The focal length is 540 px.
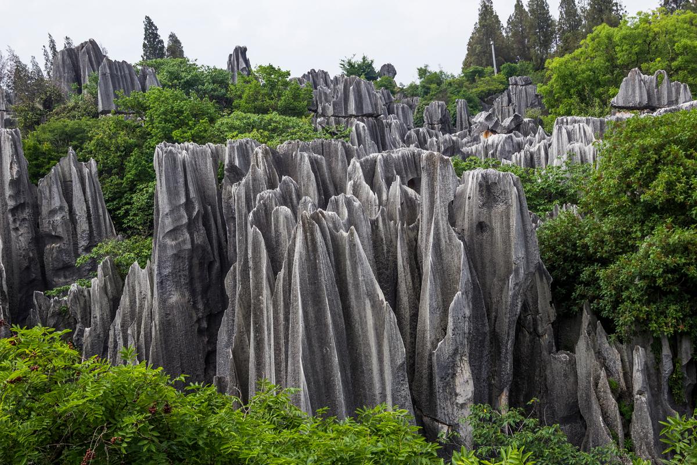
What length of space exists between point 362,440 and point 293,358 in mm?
4531

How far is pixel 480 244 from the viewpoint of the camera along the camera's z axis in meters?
11.1

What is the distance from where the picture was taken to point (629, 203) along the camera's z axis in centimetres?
1216

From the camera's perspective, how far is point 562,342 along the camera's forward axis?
1272 centimetres

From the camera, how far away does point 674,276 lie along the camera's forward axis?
10820 millimetres

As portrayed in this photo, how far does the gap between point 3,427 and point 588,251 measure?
11.8m

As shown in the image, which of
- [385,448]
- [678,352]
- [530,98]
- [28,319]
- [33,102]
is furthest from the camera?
[530,98]

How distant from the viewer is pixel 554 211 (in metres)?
15.5

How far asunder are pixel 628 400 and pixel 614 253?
10.3ft

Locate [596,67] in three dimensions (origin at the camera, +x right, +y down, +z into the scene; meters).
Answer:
(19.41, -12.90, 42.38)

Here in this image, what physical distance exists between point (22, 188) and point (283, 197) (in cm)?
1316

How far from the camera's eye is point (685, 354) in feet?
37.1

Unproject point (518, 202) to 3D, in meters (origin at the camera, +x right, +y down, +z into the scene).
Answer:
(3.37, -0.59, 10.72)

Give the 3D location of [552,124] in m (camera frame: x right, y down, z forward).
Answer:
(16.52, -8.74, 43.88)

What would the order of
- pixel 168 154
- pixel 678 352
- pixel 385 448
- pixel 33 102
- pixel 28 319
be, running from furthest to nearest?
1. pixel 33 102
2. pixel 28 319
3. pixel 168 154
4. pixel 678 352
5. pixel 385 448

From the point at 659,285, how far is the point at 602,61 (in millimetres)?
36638

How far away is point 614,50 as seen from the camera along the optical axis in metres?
43.1

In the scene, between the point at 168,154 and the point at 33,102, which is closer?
the point at 168,154

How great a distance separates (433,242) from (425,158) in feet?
5.89

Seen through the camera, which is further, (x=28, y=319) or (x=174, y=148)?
(x=28, y=319)

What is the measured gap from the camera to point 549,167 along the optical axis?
19.3 meters

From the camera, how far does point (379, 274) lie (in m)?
11.1

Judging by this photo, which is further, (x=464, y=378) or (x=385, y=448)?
(x=464, y=378)
